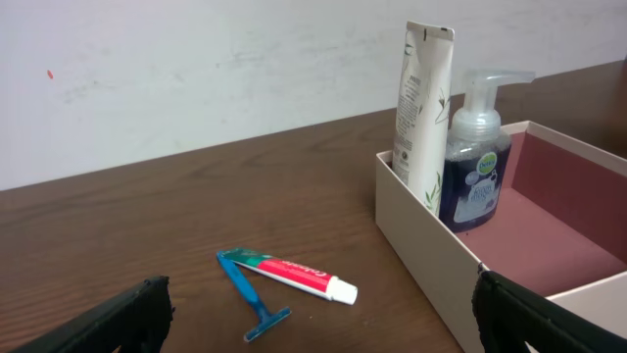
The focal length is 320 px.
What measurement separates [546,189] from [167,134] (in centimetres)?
56.8

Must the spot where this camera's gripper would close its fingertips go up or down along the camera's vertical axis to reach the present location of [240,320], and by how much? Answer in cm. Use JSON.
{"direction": "down", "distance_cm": 9.2}

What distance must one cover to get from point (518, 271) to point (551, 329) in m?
0.274

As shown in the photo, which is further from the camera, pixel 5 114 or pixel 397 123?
pixel 5 114

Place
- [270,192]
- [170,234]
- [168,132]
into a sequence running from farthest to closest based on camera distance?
[168,132]
[270,192]
[170,234]

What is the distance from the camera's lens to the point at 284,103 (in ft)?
1.966

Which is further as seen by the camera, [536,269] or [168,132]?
[168,132]

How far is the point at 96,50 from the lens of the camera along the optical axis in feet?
1.544

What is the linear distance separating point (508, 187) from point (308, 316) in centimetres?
29.5

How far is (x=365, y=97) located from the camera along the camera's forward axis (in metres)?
0.643

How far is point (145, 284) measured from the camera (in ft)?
0.276

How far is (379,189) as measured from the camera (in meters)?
0.337

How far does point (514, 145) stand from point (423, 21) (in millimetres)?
354

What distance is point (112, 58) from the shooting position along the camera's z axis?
481 mm

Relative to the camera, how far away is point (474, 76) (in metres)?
0.278

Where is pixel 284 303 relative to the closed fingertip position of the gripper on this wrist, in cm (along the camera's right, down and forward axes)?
(-2.8, 8.2, 19.5)

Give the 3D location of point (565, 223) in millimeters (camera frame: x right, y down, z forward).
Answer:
(266, 49, 335)

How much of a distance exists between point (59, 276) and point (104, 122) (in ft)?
0.898

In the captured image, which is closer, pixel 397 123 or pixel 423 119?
pixel 423 119

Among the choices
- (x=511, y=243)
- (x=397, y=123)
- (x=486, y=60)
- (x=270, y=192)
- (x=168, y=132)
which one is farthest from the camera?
(x=486, y=60)

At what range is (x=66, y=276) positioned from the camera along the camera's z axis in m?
0.346

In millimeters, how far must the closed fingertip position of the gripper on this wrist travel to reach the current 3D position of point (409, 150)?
201

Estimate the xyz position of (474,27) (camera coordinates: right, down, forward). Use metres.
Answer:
(0.321, -0.302, 0.639)

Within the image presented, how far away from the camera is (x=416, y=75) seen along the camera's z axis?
256mm

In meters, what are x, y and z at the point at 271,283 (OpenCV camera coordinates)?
(-0.044, 0.105, 0.312)

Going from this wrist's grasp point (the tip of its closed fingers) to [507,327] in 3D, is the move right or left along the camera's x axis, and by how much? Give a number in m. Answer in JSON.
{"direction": "right", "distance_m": 0.049}

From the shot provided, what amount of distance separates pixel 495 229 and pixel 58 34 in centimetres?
62.7
